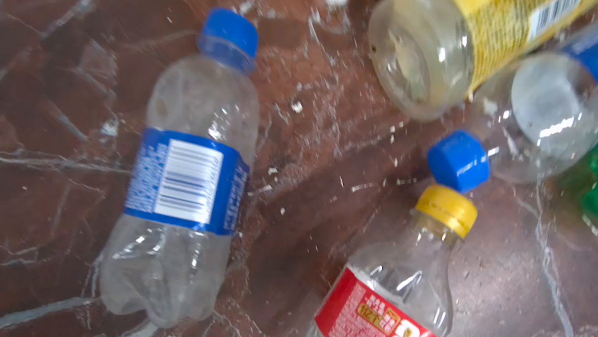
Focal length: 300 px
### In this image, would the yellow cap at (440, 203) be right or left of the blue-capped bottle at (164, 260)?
right

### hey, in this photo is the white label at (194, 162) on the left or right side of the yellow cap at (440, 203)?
left

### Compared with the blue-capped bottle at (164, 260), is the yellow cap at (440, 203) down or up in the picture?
up

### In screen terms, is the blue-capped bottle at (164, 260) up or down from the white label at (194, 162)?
down

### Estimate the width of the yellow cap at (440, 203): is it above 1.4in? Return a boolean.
false

